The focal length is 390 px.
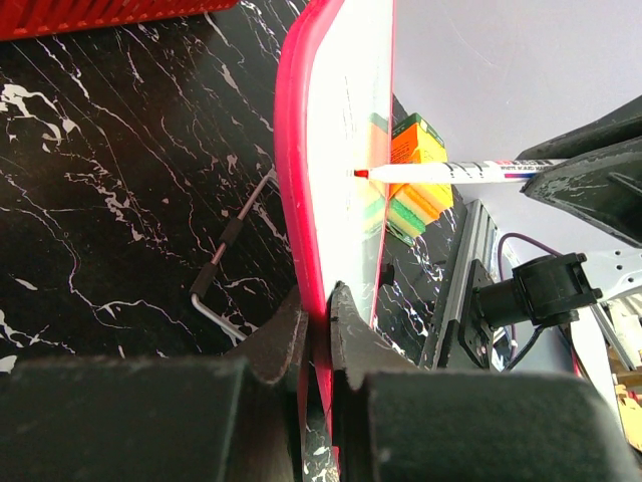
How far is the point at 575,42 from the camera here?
61.8 cm

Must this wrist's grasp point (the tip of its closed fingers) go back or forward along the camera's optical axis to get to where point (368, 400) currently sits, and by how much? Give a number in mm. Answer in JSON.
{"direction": "back", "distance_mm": 111}

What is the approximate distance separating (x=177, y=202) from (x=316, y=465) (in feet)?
0.70

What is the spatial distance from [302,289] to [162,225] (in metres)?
0.19

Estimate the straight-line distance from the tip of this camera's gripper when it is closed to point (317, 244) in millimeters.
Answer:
53

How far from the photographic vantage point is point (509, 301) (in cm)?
54.2

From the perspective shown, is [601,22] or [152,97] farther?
[601,22]

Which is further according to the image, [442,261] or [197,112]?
[442,261]

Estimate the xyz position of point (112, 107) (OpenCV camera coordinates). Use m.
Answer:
(-0.148, -0.096, 0.273)

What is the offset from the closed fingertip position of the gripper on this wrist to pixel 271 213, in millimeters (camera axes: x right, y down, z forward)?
(-44, -47, 201)

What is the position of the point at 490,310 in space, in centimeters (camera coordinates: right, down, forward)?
(24.1, 9.5, 56.1)

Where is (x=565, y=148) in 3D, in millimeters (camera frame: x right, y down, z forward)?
(119, -47, 190)

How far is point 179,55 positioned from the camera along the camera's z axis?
34.1 centimetres

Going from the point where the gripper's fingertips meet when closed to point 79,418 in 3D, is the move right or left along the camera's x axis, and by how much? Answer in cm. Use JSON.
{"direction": "left", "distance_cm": 1.8}

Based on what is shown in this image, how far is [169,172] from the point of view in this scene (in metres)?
0.29

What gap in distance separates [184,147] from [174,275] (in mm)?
109

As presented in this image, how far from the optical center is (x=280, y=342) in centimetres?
9.1

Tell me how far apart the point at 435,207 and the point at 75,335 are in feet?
1.30

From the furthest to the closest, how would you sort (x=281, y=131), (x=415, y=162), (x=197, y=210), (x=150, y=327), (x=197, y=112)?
(x=415, y=162)
(x=197, y=112)
(x=197, y=210)
(x=150, y=327)
(x=281, y=131)

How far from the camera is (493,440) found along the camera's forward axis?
0.03 m

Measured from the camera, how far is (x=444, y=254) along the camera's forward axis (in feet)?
1.94

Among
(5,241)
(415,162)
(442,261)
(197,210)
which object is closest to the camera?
(5,241)

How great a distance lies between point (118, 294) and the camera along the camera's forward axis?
228mm

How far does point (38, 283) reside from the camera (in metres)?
0.20

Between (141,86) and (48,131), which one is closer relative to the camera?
(48,131)

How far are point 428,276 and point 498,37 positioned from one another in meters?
0.44

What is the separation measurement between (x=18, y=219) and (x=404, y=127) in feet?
1.53
